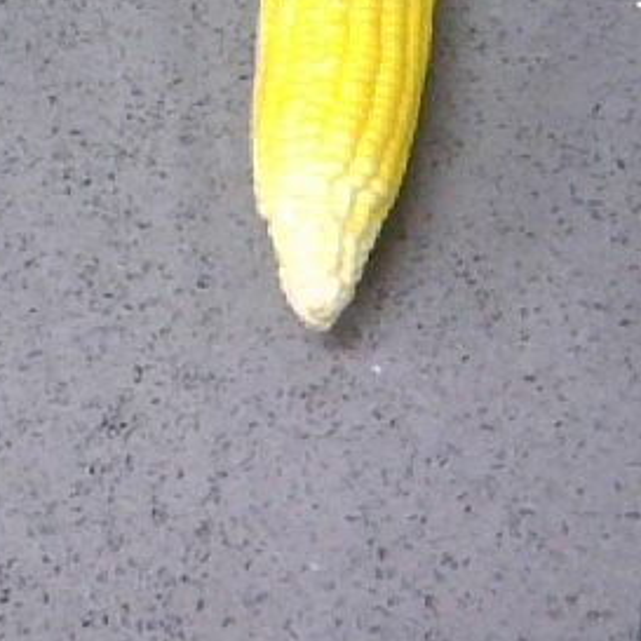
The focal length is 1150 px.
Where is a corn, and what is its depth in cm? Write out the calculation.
Pixel: (348, 31)
Edges: (257, 56), (428, 69)
Span in pixels = √((428 − 257)² + (69 − 56)²) = 171 px
True span ≈ 4.5 cm
Distance from the camera = focal length × true span ÷ span in pixels = 1150 × 4.5 ÷ 171 = 30.3 cm
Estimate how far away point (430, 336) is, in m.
0.297
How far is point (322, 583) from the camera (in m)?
0.263
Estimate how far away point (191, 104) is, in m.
0.339
